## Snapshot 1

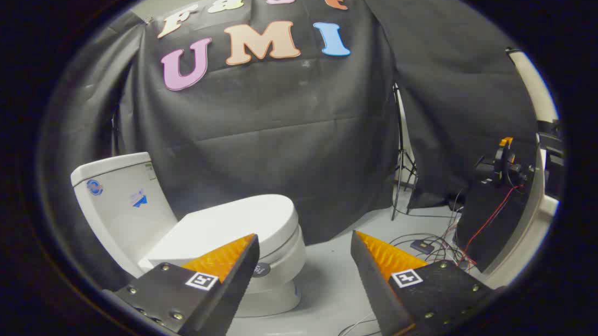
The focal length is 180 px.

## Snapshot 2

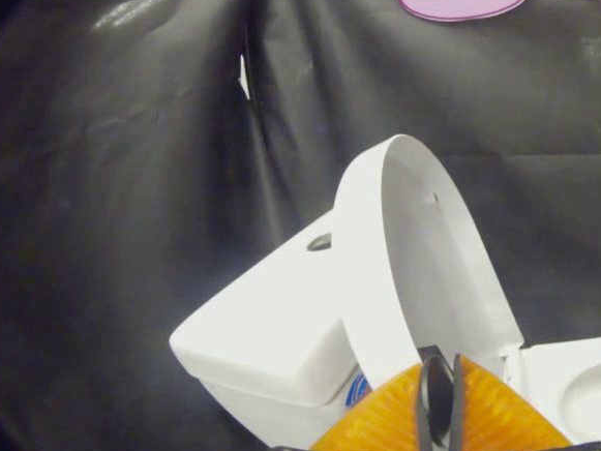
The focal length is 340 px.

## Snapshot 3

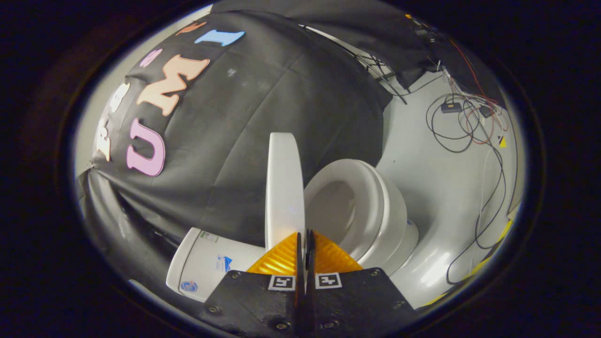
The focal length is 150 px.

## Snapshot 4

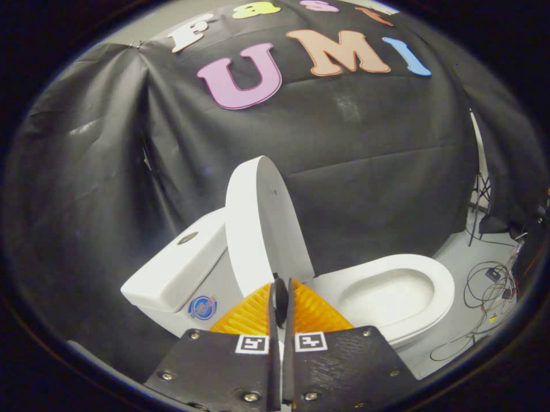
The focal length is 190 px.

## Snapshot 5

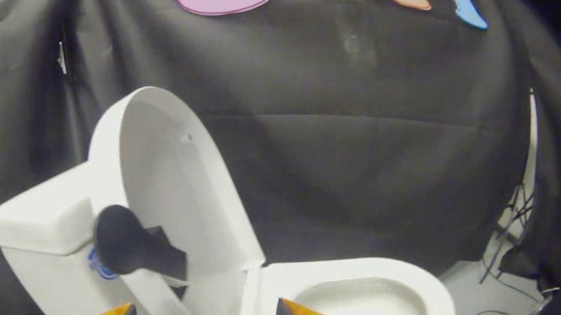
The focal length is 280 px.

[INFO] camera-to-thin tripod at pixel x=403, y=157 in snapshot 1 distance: 39.2 inches.
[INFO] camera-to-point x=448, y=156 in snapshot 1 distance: 29.6 inches.
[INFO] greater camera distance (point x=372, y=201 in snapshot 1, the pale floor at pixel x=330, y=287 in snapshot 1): Point x=372, y=201 in snapshot 1.
